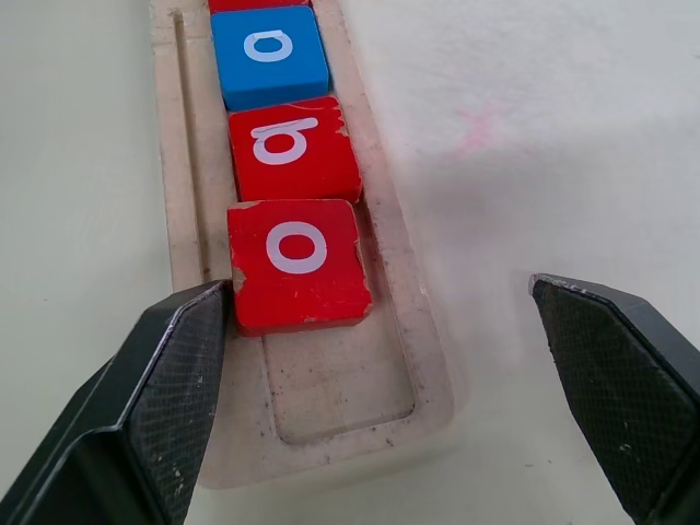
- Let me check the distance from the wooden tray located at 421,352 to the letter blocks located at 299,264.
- 3.5 centimeters
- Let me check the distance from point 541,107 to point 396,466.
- 11.1 centimeters
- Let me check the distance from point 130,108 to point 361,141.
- 6.7 centimeters
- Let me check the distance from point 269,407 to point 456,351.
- 4.5 centimeters
